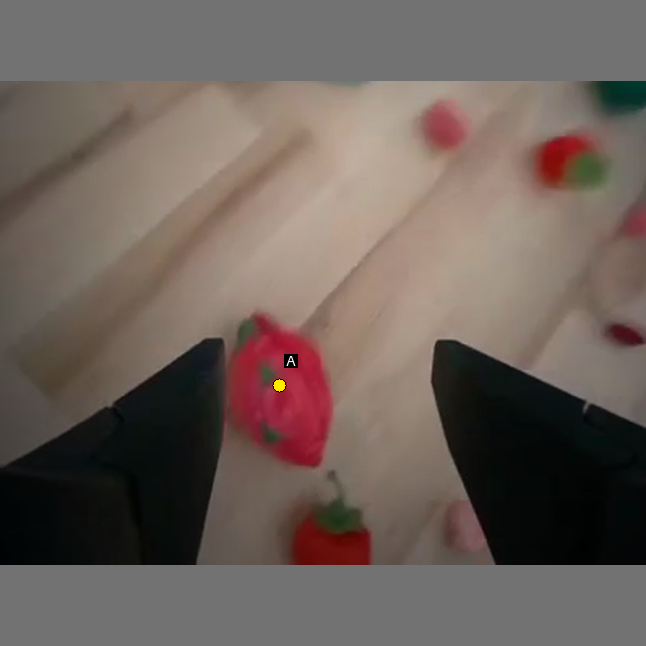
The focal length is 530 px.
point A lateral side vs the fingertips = Left.
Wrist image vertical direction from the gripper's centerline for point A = Down.
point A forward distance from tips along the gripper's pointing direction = 11.3 cm.
